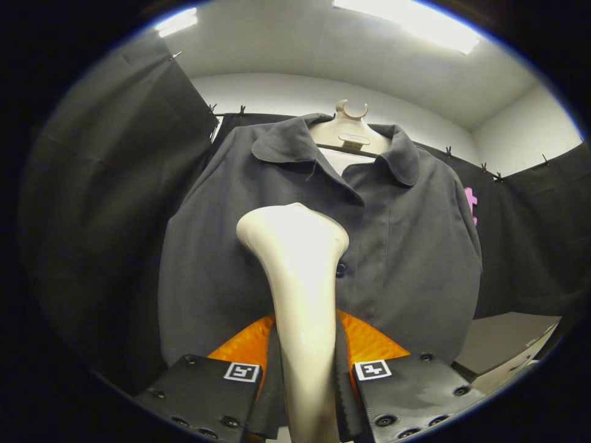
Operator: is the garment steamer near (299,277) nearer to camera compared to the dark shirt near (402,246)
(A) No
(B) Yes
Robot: (B)
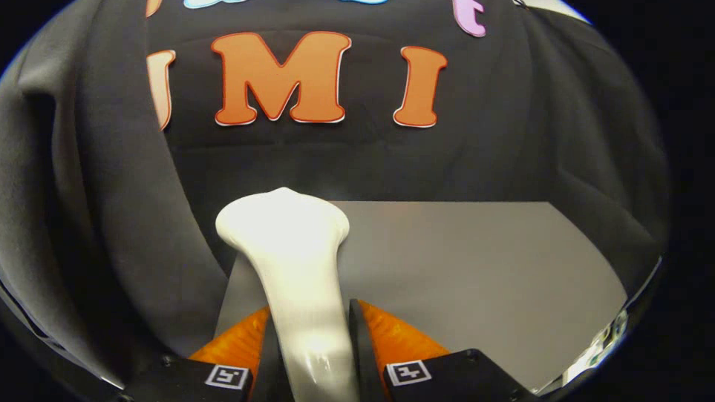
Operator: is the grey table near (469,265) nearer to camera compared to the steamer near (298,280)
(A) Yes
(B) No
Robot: (B)
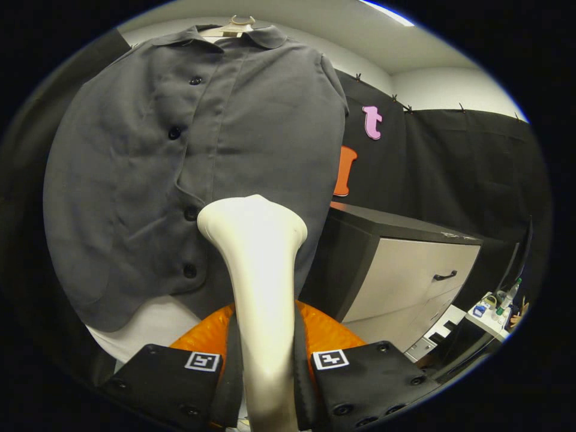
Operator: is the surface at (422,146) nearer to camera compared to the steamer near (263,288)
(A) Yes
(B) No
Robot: (B)
